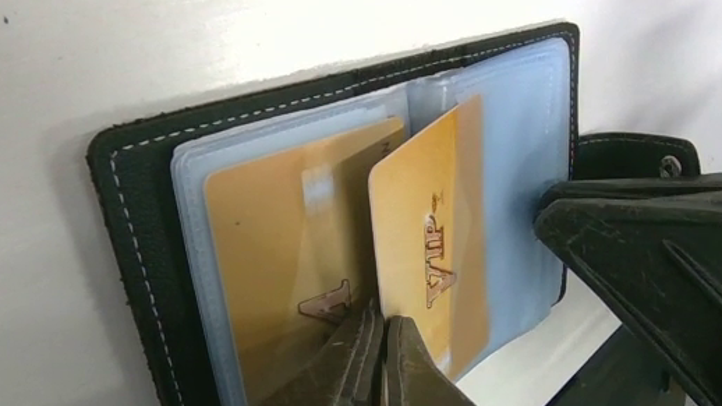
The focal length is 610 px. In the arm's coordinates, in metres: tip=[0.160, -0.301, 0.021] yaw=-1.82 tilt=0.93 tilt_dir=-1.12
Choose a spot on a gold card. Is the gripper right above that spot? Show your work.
Gold card: pixel (428, 180)
Going straight down, the gripper lands at: (348, 308)
Offset right in the picture: about 0.018 m
Offset up in the picture: about 0.034 m
Picture right, in the arm's axes = (cos(yaw), sin(yaw)) = (cos(-1.82), sin(-1.82)) = (-0.247, -0.969)
Picture up, in the arm's axes = (-sin(yaw), cos(yaw)) = (0.969, -0.247)
Move = offset right * picture right + offset up * picture up = 0.018 * (-0.247, -0.969) + 0.034 * (0.969, -0.247) = (0.029, -0.026) m
Target = tip + move = (0.160, -0.301) + (0.029, -0.026) = (0.189, -0.327) m
Distance to move = sqrt(0.029^2 + (-0.026)^2) = 0.039 m
Lined up (within 0.02 m)? 0.039 >= 0.02, so no
